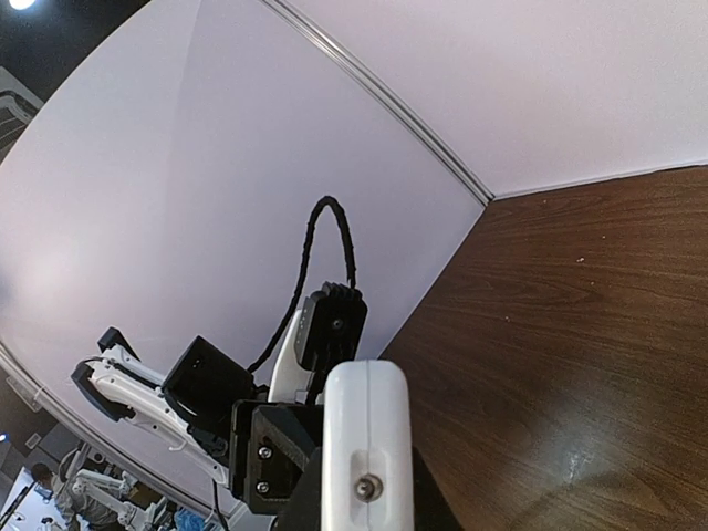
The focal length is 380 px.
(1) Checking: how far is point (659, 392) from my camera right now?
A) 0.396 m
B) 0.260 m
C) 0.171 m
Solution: B
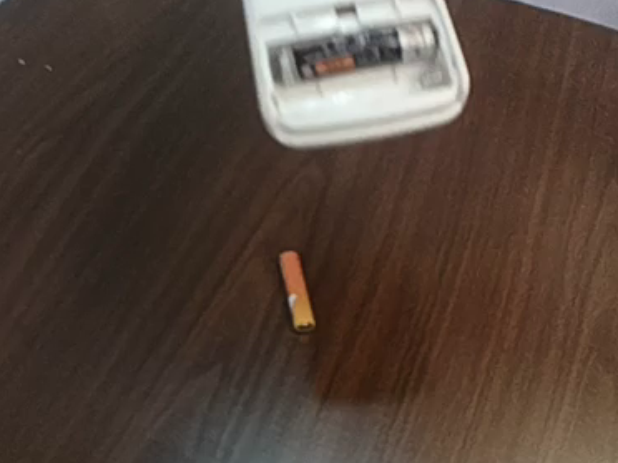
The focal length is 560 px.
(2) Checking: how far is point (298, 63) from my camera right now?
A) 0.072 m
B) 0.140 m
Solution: B
